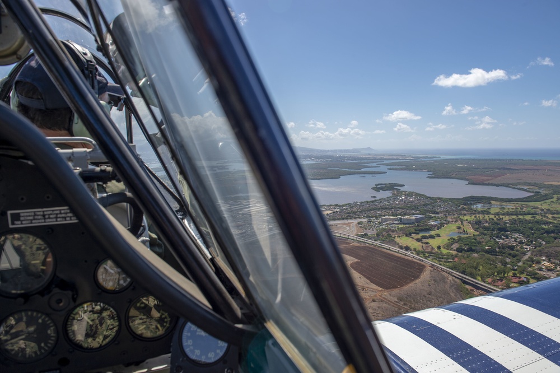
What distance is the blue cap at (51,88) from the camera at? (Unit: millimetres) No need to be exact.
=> Approximately 823 millimeters
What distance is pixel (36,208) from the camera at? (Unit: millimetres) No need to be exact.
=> Approximately 670 millimeters
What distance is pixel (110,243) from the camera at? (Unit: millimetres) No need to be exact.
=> Approximately 551 millimeters
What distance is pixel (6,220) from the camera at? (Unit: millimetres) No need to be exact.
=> Approximately 657 millimeters
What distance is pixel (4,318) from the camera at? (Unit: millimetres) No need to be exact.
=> Approximately 669 millimeters
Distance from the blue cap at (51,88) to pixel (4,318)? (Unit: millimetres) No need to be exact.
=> Approximately 494 millimeters
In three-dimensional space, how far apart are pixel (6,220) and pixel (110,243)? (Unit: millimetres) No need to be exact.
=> Approximately 264 millimeters
